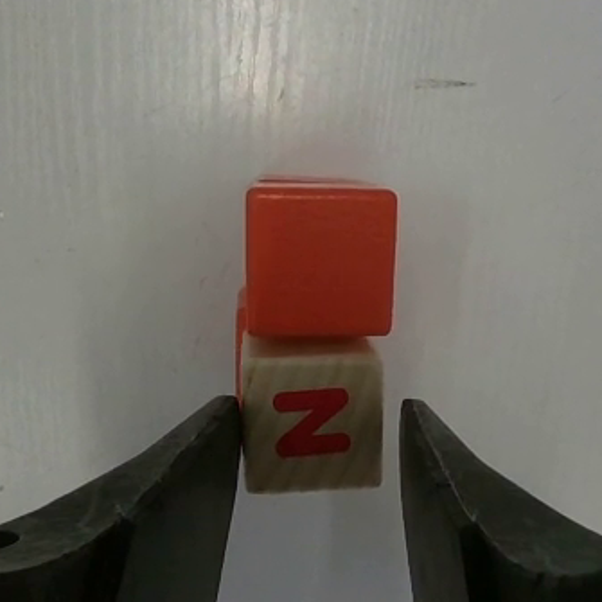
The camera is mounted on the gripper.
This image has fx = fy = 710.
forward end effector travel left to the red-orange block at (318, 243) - 19 millimeters.
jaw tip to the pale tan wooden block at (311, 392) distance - 15 millimeters.
